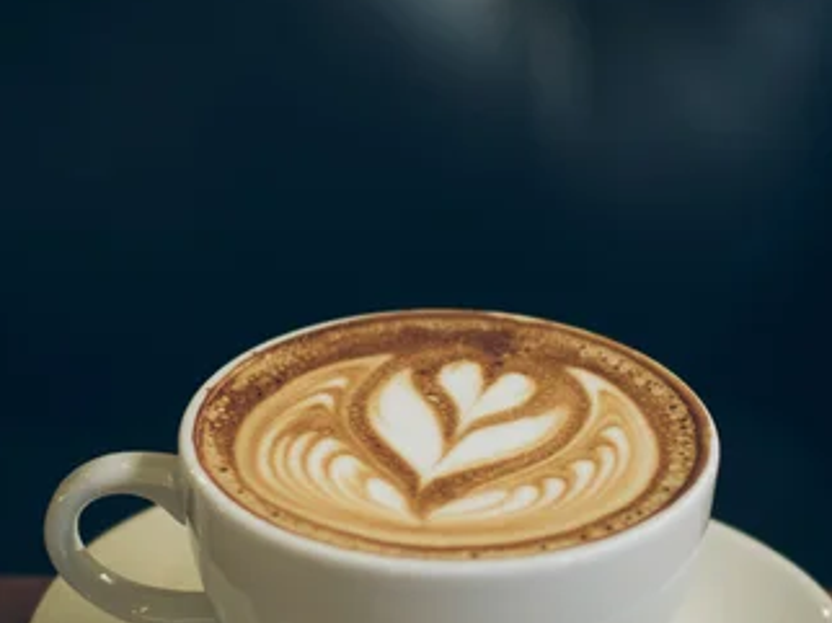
Query: dist the cup rim at pixel 437,562 to the white ceramic coffee cup at pixel 396,611? Answer in centimeters. A rough figure will do. Number only.
Result: 1
Query: Range to the cup rim? Answer in centimeters. A rough figure will do. Number only.
Result: 42
Query: Please identify which of the white ceramic coffee cup and the spot at pixel 461,355 is nearest the camera.
Result: white ceramic coffee cup
Query: Estimate how far from the lens the spot at pixel 471,394 is. Answer in centimeters. A rough figure will do. Number only.
Result: 49
Query: does the camera sit more than 30cm from the spot at pixel 639,533
Result: Yep.
Query: distance camera the spot at pixel 680,474
Answer in centimeters. A rough figure will do. Number only.
Result: 46
Query: The spot at pixel 680,474 from the spot at pixel 471,394, distance? Answer in centimeters. A rough figure will do. Number only.
Result: 5
